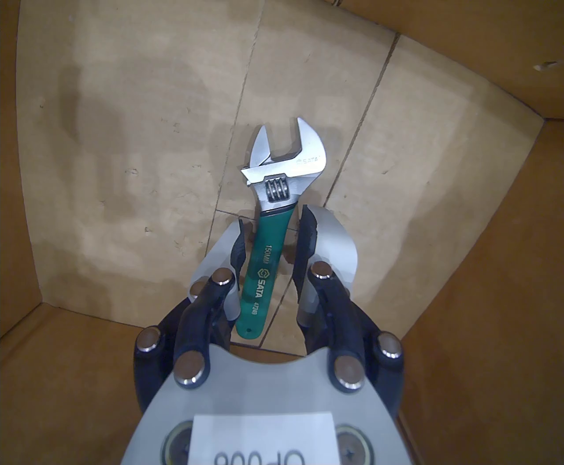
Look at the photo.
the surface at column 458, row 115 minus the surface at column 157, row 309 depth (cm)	-4
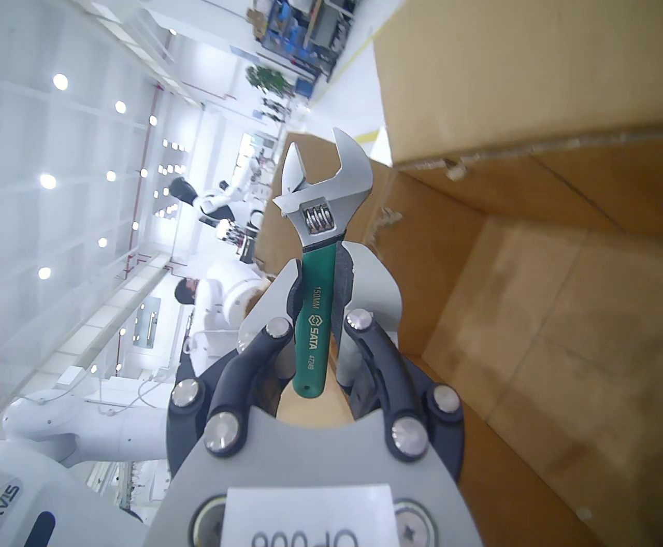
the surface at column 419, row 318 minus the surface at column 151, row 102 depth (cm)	-545
